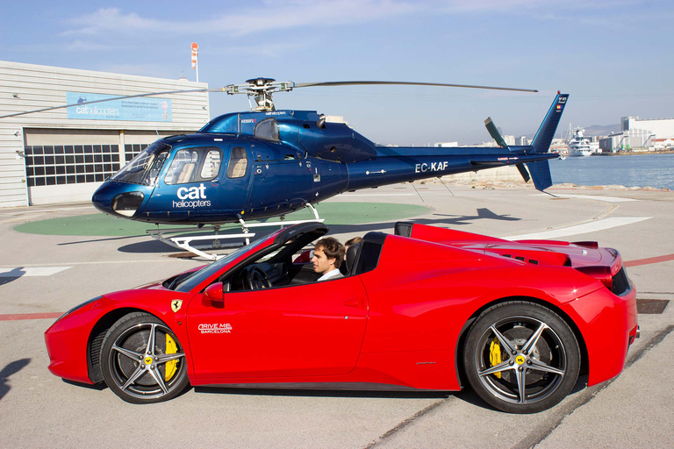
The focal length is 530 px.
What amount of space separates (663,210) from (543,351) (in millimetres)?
14831

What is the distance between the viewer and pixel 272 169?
1080 cm

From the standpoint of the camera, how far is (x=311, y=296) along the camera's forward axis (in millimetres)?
3615

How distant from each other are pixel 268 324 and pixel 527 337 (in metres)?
1.72

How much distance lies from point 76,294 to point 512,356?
245 inches

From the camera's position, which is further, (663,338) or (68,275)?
(68,275)

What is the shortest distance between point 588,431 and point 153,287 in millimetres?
3276

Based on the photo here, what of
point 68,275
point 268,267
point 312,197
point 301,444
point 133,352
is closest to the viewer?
point 301,444

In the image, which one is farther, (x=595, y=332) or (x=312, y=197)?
(x=312, y=197)

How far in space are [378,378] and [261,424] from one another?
0.83 m

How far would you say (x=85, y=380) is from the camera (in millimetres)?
3971

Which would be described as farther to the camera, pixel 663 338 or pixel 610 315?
pixel 663 338

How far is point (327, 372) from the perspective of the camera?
11.7ft

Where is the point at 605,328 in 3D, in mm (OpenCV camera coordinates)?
(1711, 664, 3355)

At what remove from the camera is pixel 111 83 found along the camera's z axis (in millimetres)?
29875

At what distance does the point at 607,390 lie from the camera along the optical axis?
12.4 feet

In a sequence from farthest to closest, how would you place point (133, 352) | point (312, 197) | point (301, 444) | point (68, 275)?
point (312, 197) > point (68, 275) > point (133, 352) > point (301, 444)

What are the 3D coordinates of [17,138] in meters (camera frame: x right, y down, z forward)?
(-16.32, -4.41, 26.83)

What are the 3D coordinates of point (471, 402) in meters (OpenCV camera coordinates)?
(0.94, 1.24, 3.67)

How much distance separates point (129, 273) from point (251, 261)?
5744 mm

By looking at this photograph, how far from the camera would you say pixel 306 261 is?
5004 millimetres

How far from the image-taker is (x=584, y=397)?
3.68m

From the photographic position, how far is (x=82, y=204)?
27.4 metres
